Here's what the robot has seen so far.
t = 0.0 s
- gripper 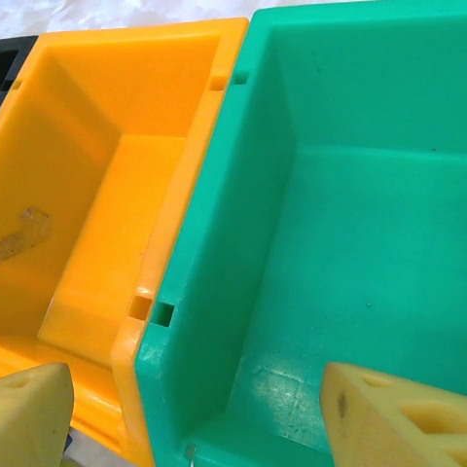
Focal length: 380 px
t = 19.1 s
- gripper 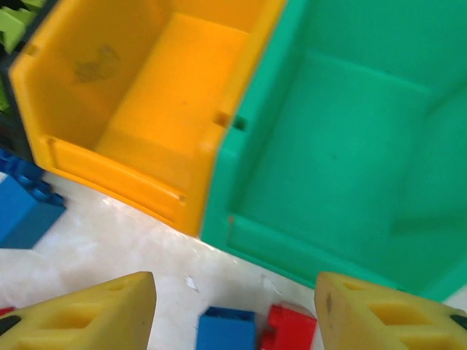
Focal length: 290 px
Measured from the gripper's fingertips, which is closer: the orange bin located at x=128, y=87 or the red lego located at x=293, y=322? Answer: The red lego.
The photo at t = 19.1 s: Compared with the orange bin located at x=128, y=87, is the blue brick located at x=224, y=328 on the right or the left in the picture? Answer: Right.
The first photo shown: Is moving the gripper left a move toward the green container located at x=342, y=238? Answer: No.
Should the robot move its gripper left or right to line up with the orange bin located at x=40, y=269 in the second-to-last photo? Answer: Left.
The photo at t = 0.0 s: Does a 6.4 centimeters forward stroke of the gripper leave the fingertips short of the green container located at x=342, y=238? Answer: Yes.
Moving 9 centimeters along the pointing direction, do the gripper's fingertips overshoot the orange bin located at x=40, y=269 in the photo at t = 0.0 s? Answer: No.
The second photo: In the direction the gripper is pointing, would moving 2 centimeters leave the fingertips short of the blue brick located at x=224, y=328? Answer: Yes.
